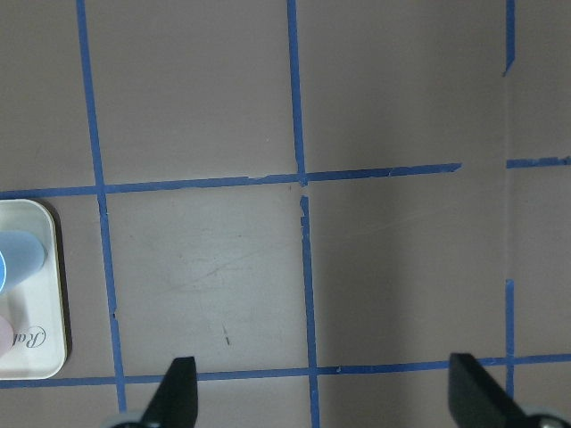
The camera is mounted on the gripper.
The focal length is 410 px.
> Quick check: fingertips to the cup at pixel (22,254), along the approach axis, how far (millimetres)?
309 mm
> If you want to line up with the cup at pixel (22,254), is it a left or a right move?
left
